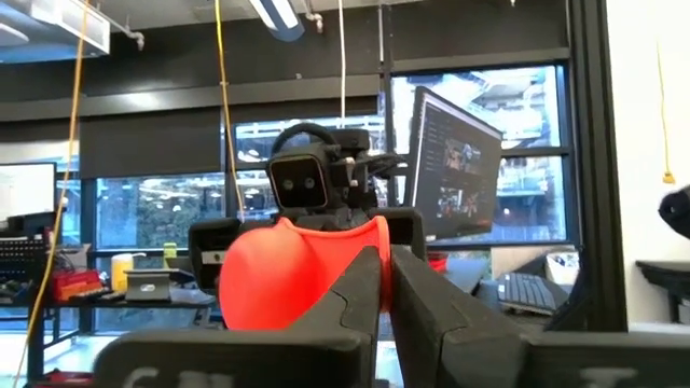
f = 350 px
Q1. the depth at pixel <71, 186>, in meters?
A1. Roughly 3.501 meters.

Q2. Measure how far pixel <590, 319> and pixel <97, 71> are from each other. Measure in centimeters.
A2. 445.9 centimeters or so.

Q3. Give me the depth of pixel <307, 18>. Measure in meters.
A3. 3.331 meters from the camera.

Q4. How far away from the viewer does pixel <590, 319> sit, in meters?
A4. 0.449 meters, roughly.

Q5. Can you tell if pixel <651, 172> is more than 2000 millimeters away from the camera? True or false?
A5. True

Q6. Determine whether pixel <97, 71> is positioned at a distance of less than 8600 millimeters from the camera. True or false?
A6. True

